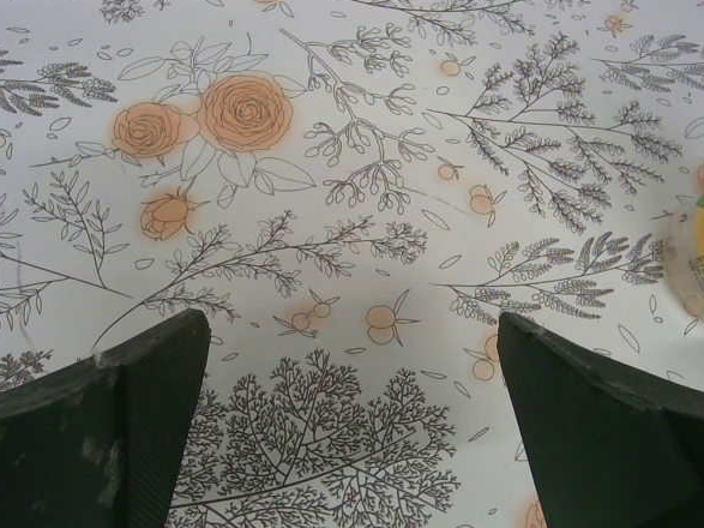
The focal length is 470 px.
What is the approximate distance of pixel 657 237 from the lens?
8.15 inches

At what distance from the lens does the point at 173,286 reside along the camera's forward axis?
17.6 centimetres

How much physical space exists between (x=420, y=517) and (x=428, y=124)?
15.8 centimetres

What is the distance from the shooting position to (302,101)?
0.673 ft

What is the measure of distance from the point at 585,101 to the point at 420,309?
134 millimetres

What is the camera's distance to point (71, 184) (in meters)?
0.18

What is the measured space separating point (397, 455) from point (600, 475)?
0.297 ft

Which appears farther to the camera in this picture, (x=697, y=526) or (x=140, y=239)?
(x=140, y=239)

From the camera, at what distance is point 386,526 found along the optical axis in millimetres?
161

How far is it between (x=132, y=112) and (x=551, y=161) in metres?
0.18

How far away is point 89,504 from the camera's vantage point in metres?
0.08

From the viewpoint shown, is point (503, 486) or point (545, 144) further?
point (545, 144)

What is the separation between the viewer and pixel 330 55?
0.21 meters

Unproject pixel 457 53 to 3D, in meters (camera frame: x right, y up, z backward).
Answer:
(0.050, 0.100, -0.223)

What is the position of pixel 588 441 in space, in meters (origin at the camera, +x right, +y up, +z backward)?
(0.046, -0.035, -0.092)

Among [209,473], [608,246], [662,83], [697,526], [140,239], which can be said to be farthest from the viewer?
[662,83]

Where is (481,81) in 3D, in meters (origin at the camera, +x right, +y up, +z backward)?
(0.061, 0.086, -0.220)

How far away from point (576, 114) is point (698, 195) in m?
0.07

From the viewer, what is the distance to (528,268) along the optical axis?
0.20 meters

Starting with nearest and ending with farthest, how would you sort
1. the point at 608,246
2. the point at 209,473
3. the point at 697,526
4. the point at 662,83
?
the point at 697,526
the point at 209,473
the point at 608,246
the point at 662,83

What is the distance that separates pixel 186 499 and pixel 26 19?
210mm

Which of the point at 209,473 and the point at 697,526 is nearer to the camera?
the point at 697,526

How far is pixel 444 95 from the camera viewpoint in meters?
0.21
